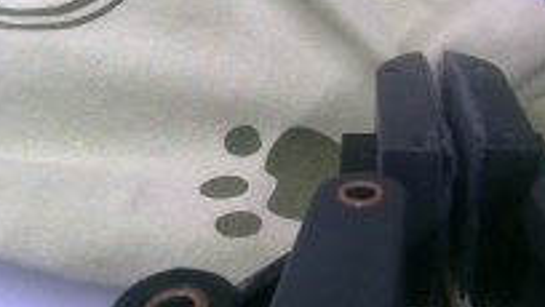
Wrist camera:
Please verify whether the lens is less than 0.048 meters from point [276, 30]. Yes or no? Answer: no
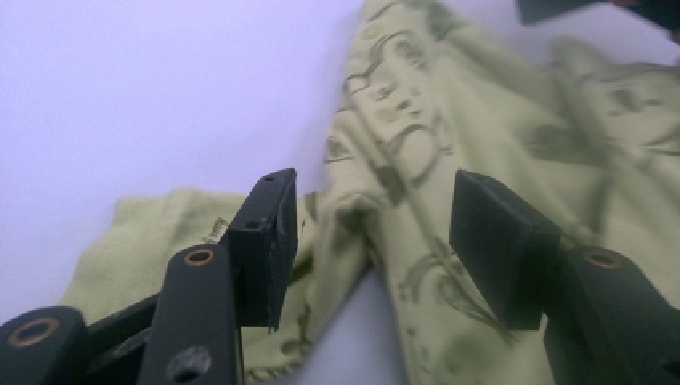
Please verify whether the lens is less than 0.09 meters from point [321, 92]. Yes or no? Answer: no
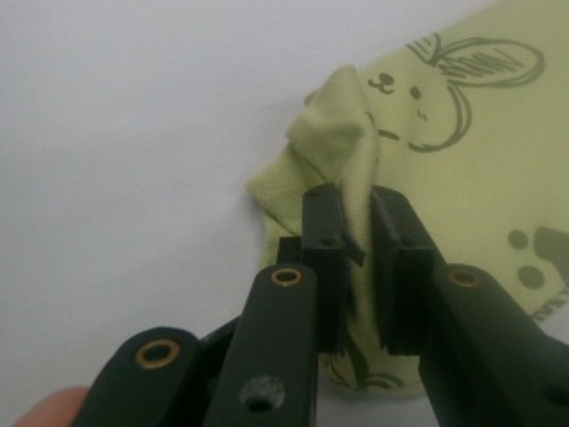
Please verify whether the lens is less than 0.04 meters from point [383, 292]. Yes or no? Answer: no
